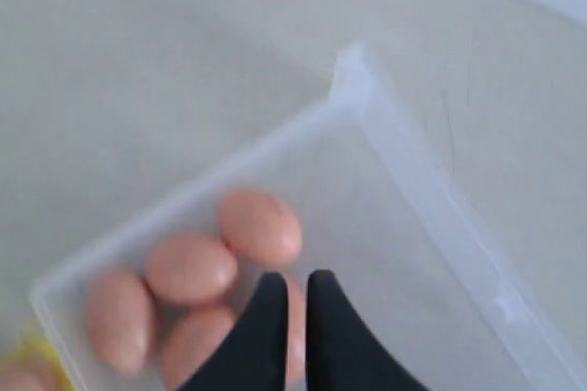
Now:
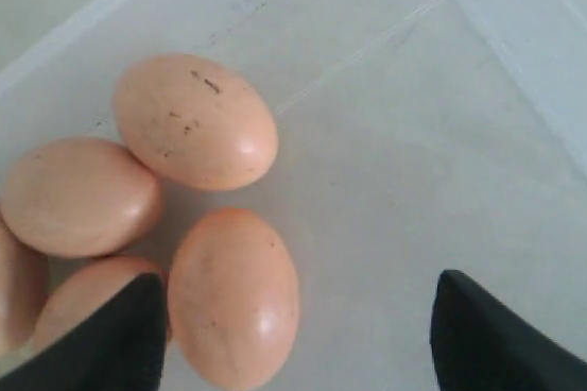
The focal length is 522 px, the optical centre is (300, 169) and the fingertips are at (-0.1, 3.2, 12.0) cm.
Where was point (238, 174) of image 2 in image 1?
[281, 255]
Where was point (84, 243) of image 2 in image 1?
[195, 295]
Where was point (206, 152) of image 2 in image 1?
[266, 242]
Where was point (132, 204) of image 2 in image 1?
[224, 272]
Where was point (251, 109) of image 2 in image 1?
[289, 221]
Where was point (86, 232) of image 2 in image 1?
[197, 288]
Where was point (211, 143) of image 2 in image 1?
[269, 238]
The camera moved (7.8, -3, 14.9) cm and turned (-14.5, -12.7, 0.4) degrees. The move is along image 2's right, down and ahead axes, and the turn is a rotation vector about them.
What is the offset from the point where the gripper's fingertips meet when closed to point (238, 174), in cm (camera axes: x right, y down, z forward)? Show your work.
Same point in image 1: (281, 255)
Lens distortion: small
Corrected for the turn = (281, 255) rotated by (14.5, 12.7, -0.4) degrees = (398, 121)
Disparity in x = 398 − 238 = 160 px
Pixels from centre = 398 − 300 = 98 px
Depth = (focal length × move right − pixels from centre × move ahead) ÷ disparity = (522 × 7.8 − 98 × 14.9) ÷ 160 = (4071.6 − 1460.2) ÷ 160 = 2611.4 ÷ 160 = 16.3 cm
Right of the camera = (x − centre x) × depth ÷ focal length = (238 − 300) × 16.3 ÷ 522 = -1.9 cm
Down from the camera = (y − centre y) × depth ÷ focal length = (174 − 169) × 16.3 ÷ 522 = 0.2 cm
From the fingertips = (right, down, depth) − fingertips = (-1.9, 0.2, 16.3) − (-0.1, 3.2, 12.0) = (-1.8, -3.0, 4.3) cm
Between the fingers? no
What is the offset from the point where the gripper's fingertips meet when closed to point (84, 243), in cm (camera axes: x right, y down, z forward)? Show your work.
Same point in image 1: (195, 295)
Lens distortion: small
Corrected for the turn = (195, 295) rotated by (14.5, 12.7, -0.4) degrees = (314, 159)
Disparity in x = 314 − 84 = 230 px
Pixels from centre = 314 − 300 = 14 px
Depth = (focal length × move right − pixels from centre × move ahead) ÷ disparity = (522 × 7.8 − 14 × 14.9) ÷ 230 = (4071.6 − 208.6) ÷ 230 = 3863 ÷ 230 = 16.8 cm
Right of the camera = (x − centre x) × depth ÷ focal length = (84 − 300) × 16.8 ÷ 522 = -7.0 cm
Down from the camera = (y − centre y) × depth ÷ focal length = (243 − 169) × 16.8 ÷ 522 = 2.4 cm
From the fingertips = (right, down, depth) − fingertips = (-7.0, 2.4, 16.8) − (-0.1, 3.2, 12.0) = (-6.9, -0.8, 4.8) cm
Between the fingers? no
